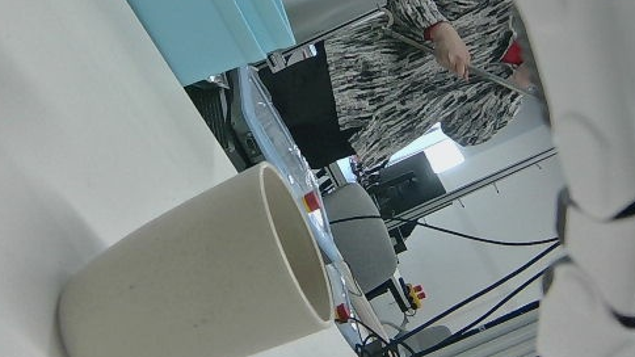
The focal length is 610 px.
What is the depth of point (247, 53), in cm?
58.9
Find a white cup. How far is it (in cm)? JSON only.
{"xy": [218, 282], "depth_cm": 23.7}
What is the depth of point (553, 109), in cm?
8.4
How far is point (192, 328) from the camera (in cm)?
24.0
